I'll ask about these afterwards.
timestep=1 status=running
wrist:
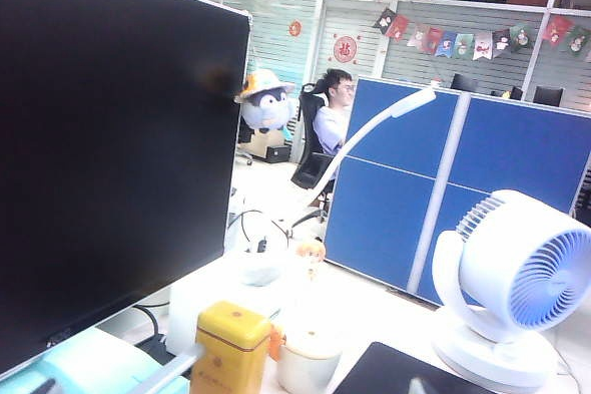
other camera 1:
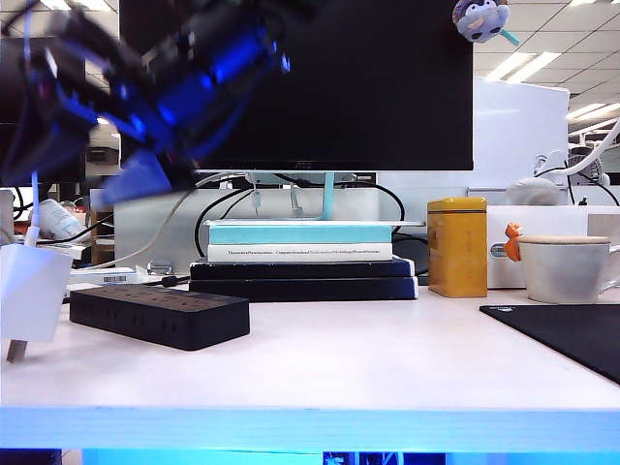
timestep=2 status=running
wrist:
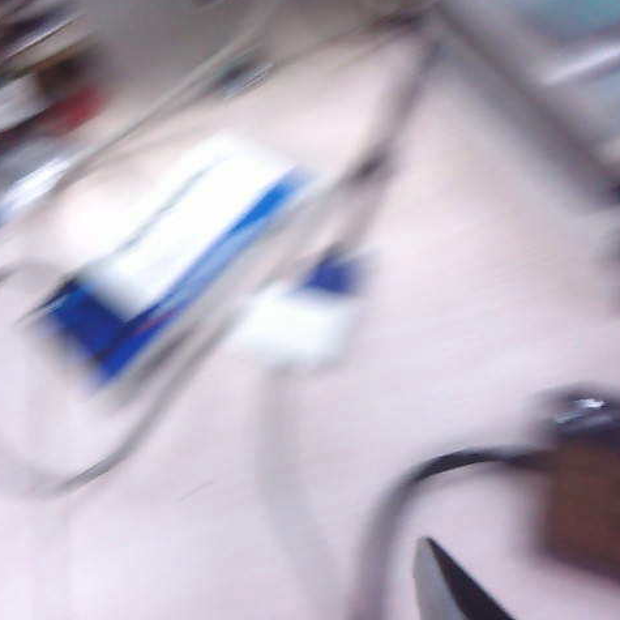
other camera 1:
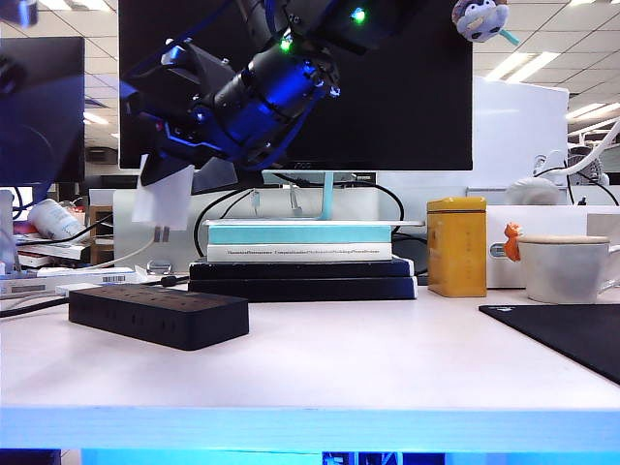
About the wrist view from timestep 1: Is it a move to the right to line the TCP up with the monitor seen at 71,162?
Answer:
no
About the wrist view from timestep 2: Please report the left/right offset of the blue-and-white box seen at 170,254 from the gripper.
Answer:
left by 42 millimetres
